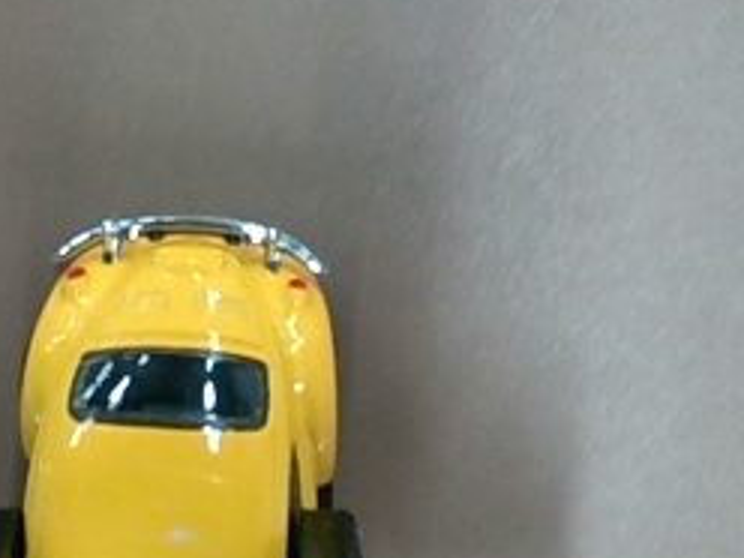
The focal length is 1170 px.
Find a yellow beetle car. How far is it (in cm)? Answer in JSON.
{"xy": [178, 379], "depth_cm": 14.9}
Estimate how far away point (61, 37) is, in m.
0.19
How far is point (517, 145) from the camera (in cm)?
17.8
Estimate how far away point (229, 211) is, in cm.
18.1
